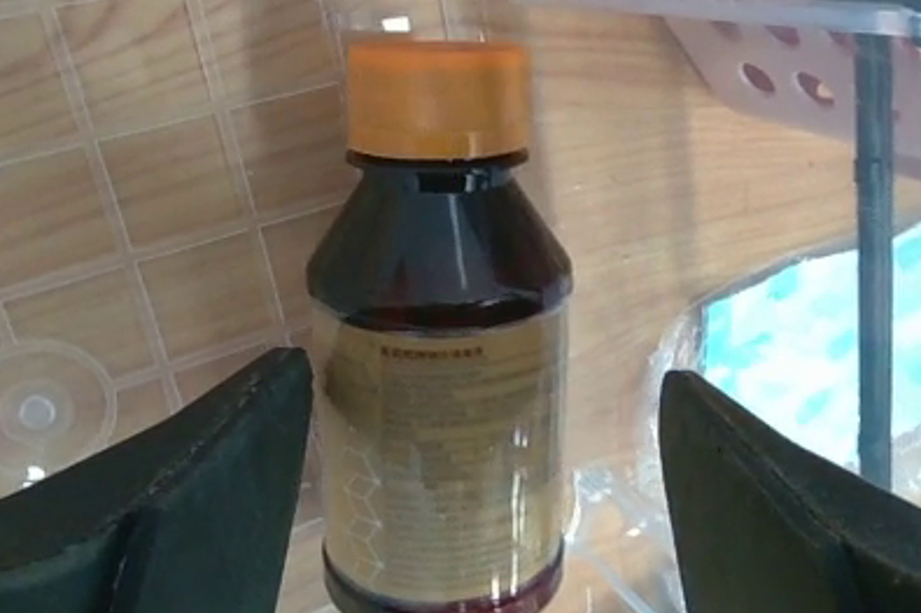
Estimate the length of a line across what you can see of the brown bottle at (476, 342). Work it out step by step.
Physical size ≈ 3.7 cm
Edge pixels: (315, 342), (565, 342)
Size in the image = 565 − 315 = 250 px
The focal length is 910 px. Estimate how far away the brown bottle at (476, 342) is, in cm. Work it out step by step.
Distance = focal length × physical size / size in the image = 910 × 3.7 / 250 = 13.5 cm
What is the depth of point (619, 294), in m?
0.207
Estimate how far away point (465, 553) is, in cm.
13.6
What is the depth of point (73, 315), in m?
0.157
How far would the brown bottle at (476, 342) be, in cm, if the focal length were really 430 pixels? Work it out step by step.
Distance = focal length × physical size / size in the image = 430 × 3.7 / 250 = 6.4 cm
